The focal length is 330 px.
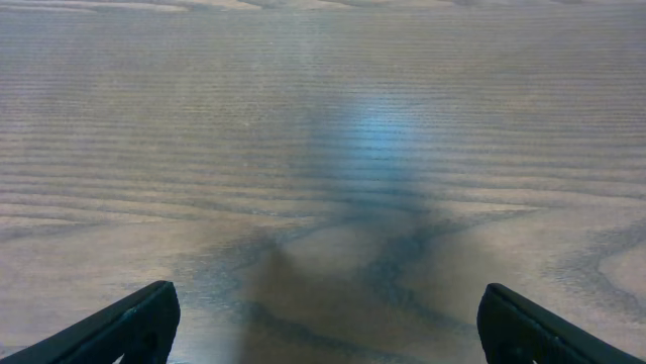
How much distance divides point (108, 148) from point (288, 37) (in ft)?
0.487

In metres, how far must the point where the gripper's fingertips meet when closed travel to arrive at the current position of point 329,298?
0.080

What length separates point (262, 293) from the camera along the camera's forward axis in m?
0.172

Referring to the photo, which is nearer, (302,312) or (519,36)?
(302,312)

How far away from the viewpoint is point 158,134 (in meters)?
0.214

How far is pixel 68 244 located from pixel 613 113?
352 millimetres

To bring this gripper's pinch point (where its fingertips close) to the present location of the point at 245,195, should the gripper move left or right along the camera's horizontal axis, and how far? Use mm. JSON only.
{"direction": "left", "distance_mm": 46}

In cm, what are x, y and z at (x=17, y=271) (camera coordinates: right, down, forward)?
(-16.7, 4.8, 17.7)

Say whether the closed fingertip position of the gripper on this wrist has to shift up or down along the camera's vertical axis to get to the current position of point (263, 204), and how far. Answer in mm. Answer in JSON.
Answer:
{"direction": "up", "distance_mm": 21}

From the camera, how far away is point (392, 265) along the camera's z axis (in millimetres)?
177

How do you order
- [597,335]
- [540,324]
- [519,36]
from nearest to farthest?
[540,324] → [597,335] → [519,36]

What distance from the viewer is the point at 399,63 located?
240 millimetres

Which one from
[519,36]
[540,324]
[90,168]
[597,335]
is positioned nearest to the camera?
[540,324]

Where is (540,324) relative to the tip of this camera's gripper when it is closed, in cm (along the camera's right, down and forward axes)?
(4.6, -0.4, -2.7)

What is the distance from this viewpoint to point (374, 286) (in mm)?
173

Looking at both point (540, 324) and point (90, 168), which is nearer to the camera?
point (540, 324)

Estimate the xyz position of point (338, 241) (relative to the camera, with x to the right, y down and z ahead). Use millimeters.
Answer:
(8, 33, 183)

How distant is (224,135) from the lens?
0.213 metres

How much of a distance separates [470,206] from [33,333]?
24.2 cm

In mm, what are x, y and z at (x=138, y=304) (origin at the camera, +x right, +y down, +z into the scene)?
(-44, 29, 78)

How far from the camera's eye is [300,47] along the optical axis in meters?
0.248

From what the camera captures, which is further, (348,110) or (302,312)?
(348,110)

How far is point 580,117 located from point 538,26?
0.088m

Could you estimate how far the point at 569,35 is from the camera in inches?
9.90

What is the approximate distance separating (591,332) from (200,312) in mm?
198

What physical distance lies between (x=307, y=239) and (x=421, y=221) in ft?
0.216

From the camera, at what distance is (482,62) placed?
0.240 m
